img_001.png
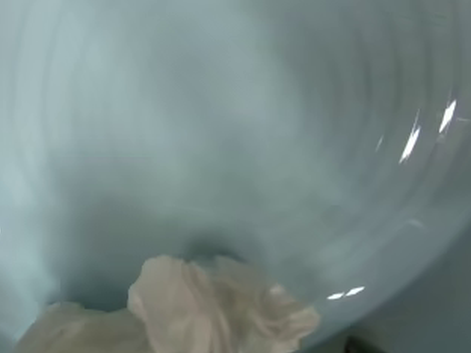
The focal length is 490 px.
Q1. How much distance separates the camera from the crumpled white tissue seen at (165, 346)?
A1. It's about 10.3cm away.

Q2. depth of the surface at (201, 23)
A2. Close to 10.7cm.

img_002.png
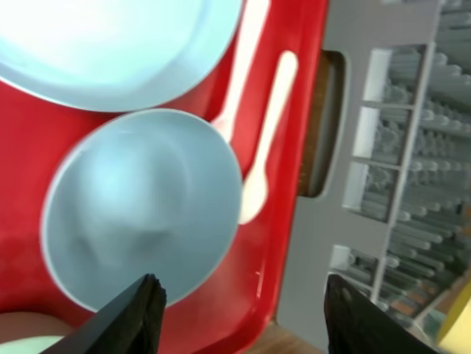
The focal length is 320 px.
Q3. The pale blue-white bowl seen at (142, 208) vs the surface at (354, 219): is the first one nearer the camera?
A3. yes

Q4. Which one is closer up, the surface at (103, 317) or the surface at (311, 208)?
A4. It looks like the surface at (103, 317) is nearer.

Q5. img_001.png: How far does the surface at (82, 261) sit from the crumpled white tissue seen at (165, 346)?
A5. Estimated: 3.5cm.

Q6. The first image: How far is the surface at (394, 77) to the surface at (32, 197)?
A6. Roughly 9.1cm in a straight line.

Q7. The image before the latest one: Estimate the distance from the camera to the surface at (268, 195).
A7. That's 12.8cm.

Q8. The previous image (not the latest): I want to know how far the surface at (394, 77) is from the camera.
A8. Estimated at 12.2cm.

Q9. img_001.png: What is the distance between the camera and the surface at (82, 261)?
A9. 12.4cm, roughly.

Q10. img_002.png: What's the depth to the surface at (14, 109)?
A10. The camera is 16.5cm from the surface at (14, 109).

